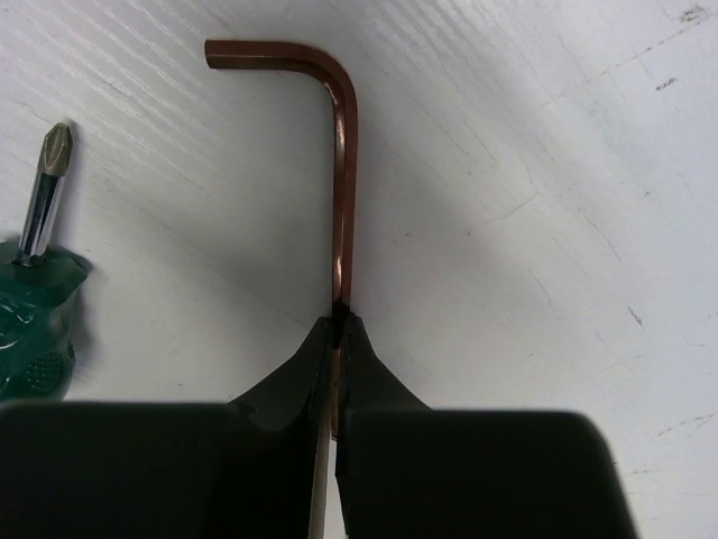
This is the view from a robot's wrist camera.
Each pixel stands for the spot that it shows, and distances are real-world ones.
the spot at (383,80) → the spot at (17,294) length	10.4 cm
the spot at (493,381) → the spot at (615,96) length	10.6 cm
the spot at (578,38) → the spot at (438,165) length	4.3 cm
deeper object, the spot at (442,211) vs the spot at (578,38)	the spot at (442,211)
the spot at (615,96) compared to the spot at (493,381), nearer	the spot at (615,96)
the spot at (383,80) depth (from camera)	10.4 cm
